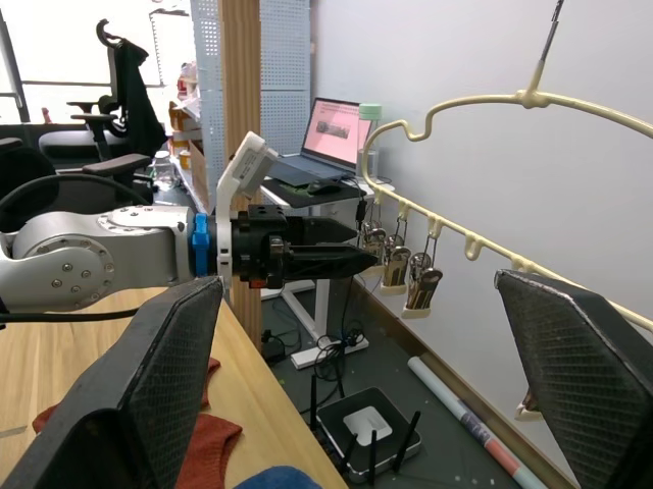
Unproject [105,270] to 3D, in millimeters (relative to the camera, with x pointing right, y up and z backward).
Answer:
(-142, -14, -258)

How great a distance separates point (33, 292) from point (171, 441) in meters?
0.23

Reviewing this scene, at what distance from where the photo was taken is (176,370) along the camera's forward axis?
0.241 feet

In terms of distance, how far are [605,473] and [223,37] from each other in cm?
47.2

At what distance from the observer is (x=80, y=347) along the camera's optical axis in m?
0.48

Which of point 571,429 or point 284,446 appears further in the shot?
point 284,446

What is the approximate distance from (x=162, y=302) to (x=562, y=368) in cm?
8.0

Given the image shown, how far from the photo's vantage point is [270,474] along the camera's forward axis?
1.123 feet

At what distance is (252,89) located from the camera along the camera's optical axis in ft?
1.52

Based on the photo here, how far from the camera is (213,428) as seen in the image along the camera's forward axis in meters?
0.38

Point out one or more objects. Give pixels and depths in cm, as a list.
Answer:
- laptop [327, 126]: 143.9 cm

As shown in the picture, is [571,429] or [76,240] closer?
[571,429]

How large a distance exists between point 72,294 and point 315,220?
0.594ft

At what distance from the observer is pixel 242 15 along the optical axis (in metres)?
0.42

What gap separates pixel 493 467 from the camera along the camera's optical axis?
1.15 metres

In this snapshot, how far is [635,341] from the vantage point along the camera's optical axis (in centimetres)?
6.6

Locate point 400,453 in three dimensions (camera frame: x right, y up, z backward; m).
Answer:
(0.205, -0.549, -1.069)

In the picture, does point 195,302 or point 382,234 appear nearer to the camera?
point 195,302
